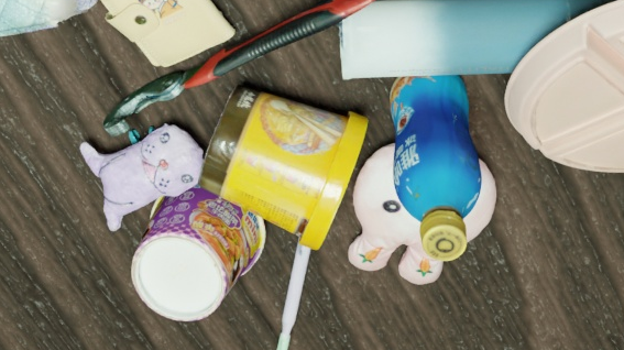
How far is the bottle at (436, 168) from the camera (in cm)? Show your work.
Opposite edges: (434, 75), (442, 261)
Real span ≈ 14.1 cm
Span in the image = √((442 − 434)² + (261 − 75)²) = 186 px
Focal length ≈ 1010 px
Distance from the camera = focal length × real span / span in the image = 1010 × 14.1 / 186 = 76.6 cm
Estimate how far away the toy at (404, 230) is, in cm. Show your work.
Opposite edges: (352, 204), (496, 204)
Real span ≈ 12.7 cm
Span in the image = 496 − 352 = 144 px
Distance from the camera = focal length × real span / span in the image = 1010 × 12.7 / 144 = 89.1 cm
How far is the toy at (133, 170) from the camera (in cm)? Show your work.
Opposite edges: (102, 188), (203, 151)
Real span ≈ 9.5 cm
Span in the image = √((203 − 102)² + (188 − 151)²) = 108 px
Distance from the camera = focal length × real span / span in the image = 1010 × 9.5 / 108 = 88.8 cm
